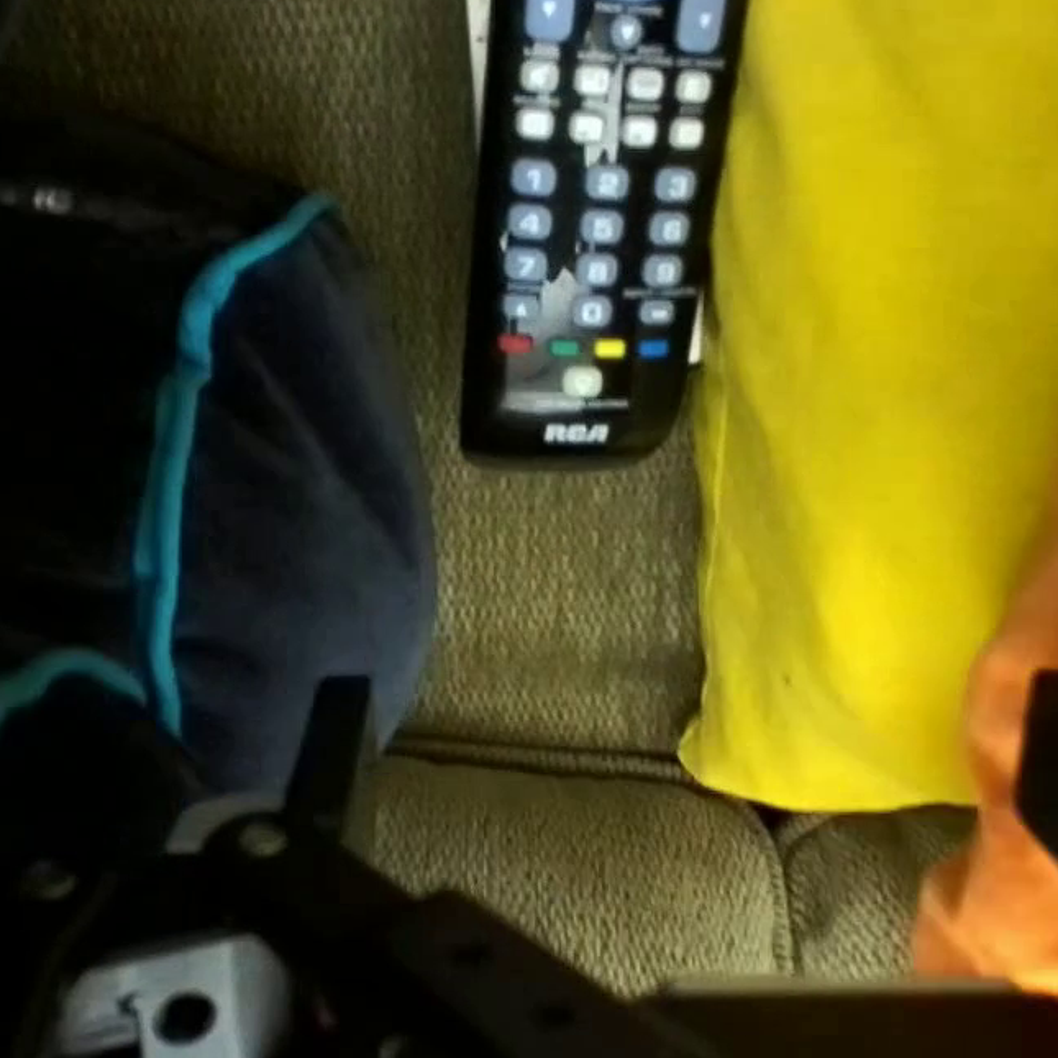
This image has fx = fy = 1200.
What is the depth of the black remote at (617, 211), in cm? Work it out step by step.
Physical size ≈ 4.6 cm
Endpoints: (478, 201), (711, 218)
Apparent size = √((711 − 478)² + (218 − 201)²) = 234 px
Depth = focal length × physical size / apparent size = 1200 × 4.6 / 234 = 23.6 cm
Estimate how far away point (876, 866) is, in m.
0.332
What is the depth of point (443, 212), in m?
0.271
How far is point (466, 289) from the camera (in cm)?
27.8
